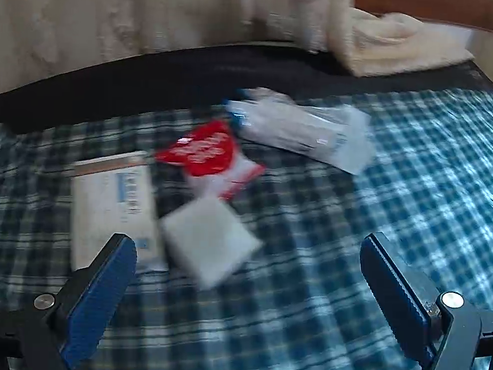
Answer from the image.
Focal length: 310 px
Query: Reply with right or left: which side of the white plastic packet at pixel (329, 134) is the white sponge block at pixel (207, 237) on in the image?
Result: left
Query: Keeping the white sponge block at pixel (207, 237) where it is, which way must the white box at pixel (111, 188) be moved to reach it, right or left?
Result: right
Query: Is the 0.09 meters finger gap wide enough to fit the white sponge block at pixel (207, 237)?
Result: Yes.
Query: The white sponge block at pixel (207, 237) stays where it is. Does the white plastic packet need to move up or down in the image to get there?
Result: down
